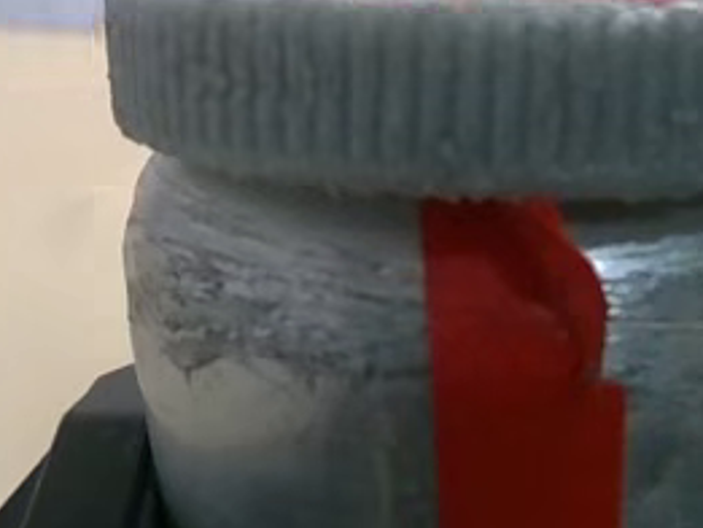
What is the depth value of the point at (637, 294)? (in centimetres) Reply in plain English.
5.8 centimetres.
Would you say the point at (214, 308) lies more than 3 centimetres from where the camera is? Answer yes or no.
Yes
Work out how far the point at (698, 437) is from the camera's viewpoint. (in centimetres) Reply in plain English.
5.9 centimetres.
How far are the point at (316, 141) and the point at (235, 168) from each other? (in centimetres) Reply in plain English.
0.5 centimetres
